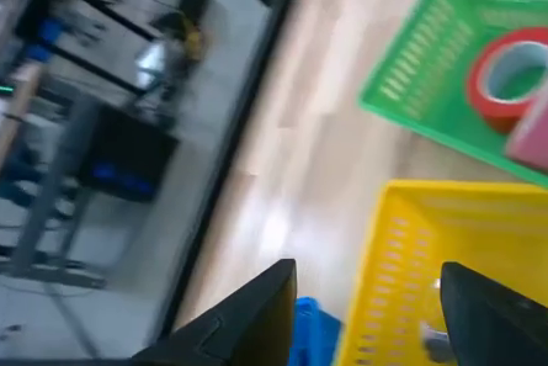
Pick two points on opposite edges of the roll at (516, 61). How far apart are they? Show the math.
Actual size ≈ 6.0 cm
Edge pixels: (481, 113), (540, 28)
Size in pixels = √((540 - 481)² + (113 - 28)²) = 103 px
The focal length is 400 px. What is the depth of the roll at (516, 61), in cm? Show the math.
Distance = focal length × actual size / size in pixels = 400 × 6.0 / 103 = 23.3 cm
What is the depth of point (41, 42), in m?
2.270
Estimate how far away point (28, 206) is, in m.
2.243
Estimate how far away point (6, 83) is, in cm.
210.0
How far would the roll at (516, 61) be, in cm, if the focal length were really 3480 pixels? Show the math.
Distance = focal length × actual size / size in pixels = 3480 × 6.0 / 103 = 202.7 cm
